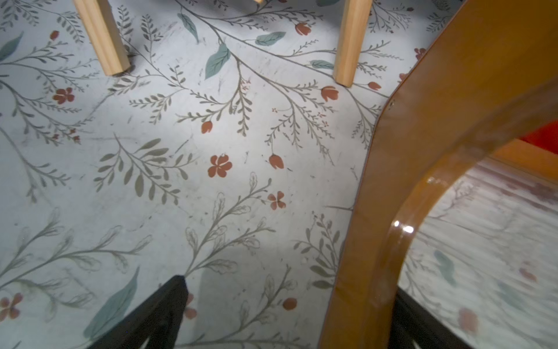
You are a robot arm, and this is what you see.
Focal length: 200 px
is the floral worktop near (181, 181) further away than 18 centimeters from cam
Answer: no
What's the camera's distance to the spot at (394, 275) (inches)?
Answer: 2.9 inches
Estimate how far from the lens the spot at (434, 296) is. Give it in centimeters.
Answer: 11.6 centimeters
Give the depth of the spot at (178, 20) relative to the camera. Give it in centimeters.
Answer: 18.1 centimeters
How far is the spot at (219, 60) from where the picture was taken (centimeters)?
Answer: 16.8 centimeters
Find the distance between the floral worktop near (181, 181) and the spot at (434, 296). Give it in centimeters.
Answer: 17.0 centimeters
